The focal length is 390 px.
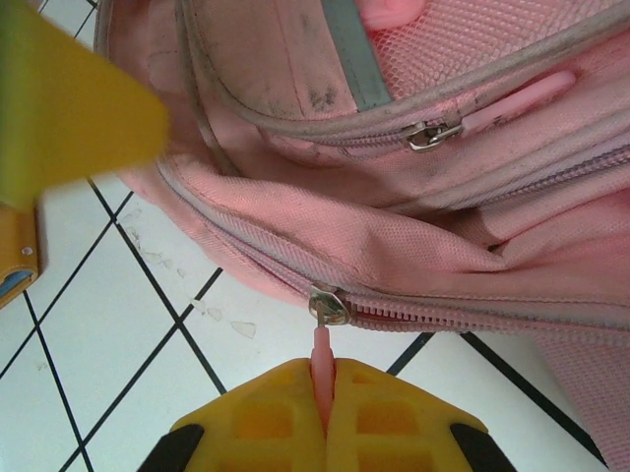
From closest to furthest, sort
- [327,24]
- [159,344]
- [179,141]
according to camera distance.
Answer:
[327,24] → [179,141] → [159,344]

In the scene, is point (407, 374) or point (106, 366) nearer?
point (407, 374)

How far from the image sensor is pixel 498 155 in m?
0.10

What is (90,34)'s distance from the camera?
33.9cm

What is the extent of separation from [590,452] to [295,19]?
16.4cm

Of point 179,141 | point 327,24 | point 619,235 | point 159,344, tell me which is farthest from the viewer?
point 159,344

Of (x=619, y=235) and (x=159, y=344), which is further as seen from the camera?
(x=159, y=344)

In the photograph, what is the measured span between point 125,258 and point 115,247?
14mm

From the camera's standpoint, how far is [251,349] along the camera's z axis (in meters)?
0.19

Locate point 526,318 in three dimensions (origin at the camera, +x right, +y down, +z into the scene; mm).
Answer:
(51, 19, 93)

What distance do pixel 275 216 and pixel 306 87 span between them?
0.04 m

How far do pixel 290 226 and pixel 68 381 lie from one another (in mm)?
223

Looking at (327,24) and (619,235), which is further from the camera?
(327,24)

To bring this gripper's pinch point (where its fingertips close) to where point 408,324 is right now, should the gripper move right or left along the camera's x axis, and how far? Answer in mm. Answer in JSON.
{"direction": "right", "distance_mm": 23}

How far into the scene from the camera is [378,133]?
0.11 meters

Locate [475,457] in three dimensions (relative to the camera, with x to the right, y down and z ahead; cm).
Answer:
(2.3, 3.1, 5.4)

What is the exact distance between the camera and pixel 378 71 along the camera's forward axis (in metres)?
0.11

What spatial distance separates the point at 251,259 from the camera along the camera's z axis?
4.83 inches

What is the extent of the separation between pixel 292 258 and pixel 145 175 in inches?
2.68

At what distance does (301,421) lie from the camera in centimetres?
6.5

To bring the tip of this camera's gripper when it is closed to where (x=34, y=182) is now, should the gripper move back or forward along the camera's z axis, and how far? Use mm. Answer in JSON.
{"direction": "back", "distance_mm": 23}

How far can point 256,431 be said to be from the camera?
7.2 cm

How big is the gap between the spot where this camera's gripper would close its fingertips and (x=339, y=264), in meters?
0.03

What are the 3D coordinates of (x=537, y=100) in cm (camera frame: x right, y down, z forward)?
(5.9, -3.7, 10.1)

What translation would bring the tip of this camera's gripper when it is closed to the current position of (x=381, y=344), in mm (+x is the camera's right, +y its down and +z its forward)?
(25, 8, 65)

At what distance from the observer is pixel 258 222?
0.11m

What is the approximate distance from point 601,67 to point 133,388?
24.7 centimetres
